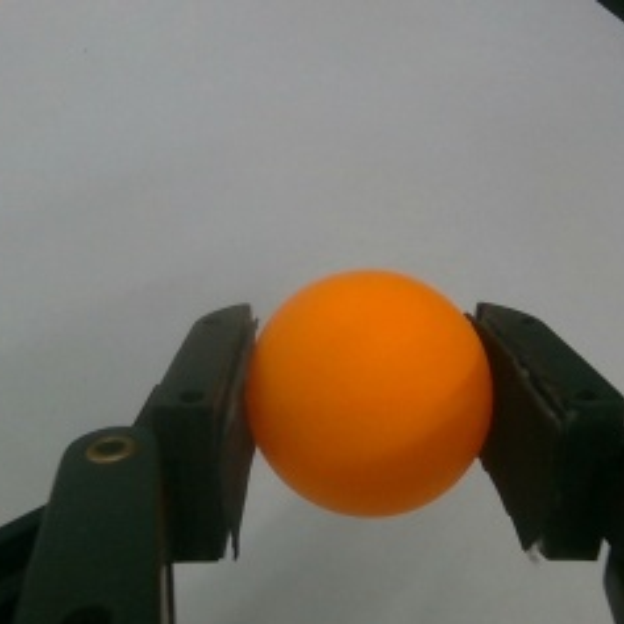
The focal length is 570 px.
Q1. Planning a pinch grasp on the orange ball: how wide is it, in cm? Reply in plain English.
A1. About 3.4 cm, judging by the image.

